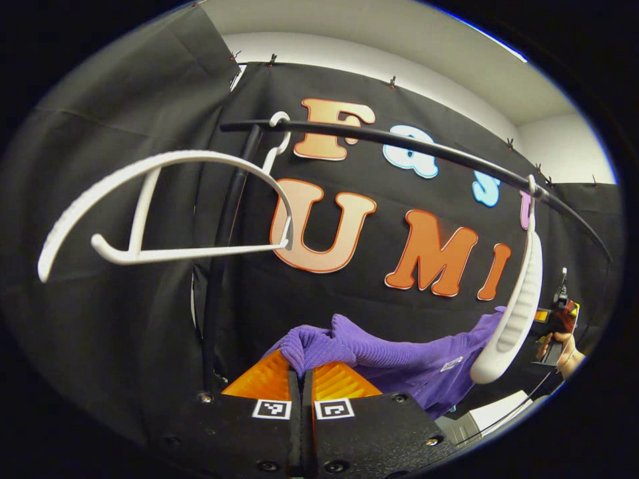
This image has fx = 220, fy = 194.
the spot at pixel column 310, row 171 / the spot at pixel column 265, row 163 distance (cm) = 45.3
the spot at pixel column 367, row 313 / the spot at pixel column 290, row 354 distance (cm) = 66.5
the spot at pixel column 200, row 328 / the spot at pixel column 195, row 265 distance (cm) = 28.4
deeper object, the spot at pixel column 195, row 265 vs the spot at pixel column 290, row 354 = spot at pixel column 195, row 265
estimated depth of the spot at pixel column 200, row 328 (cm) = 63.4
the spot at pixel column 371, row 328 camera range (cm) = 70.6
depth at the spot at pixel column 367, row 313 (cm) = 69.9
